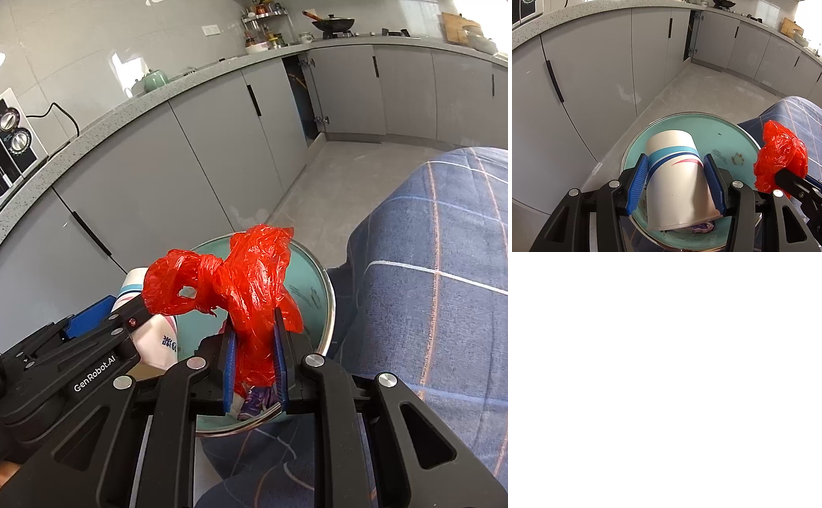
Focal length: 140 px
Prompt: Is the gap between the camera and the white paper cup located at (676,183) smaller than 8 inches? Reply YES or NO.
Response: YES

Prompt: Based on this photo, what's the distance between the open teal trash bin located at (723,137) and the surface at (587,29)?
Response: 19.2 inches

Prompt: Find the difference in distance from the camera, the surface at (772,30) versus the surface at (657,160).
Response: 32.5 inches

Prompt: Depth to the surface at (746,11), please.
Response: 49.2 inches

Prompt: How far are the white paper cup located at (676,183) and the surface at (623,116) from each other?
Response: 29.2 inches

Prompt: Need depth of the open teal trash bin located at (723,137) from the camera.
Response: 10.2 inches

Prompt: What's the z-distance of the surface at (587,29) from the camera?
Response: 12.5 inches

